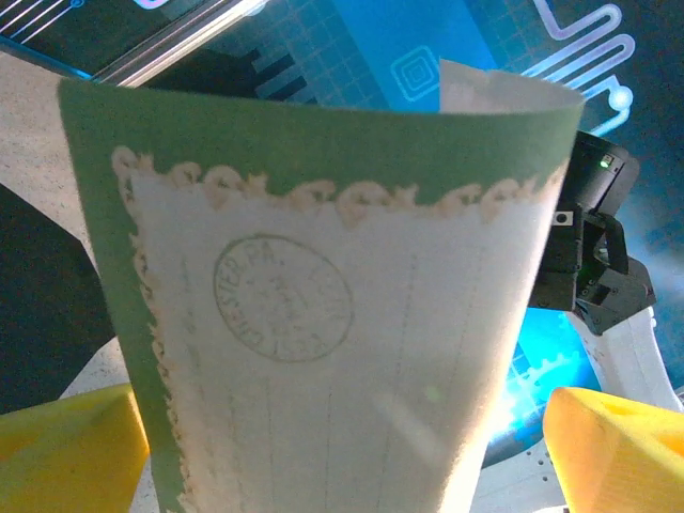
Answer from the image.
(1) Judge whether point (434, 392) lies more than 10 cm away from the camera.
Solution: No.
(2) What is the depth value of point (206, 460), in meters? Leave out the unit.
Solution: 0.071
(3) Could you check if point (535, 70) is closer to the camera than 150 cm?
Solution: Yes.
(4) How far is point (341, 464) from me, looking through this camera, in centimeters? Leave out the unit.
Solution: 6.7
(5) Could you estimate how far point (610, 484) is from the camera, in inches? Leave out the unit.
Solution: 2.8
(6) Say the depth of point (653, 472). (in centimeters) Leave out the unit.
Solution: 6.2
